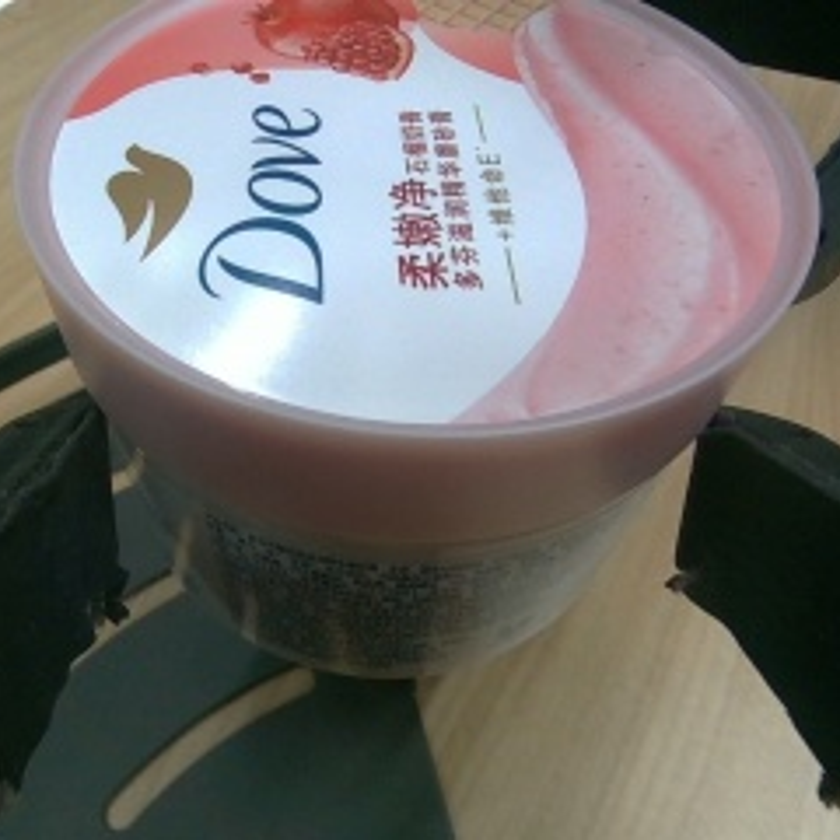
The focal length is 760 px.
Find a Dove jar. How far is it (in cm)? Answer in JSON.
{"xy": [425, 239], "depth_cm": 7.7}
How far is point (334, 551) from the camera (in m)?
0.079
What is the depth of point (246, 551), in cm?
8.5
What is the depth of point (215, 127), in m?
0.085
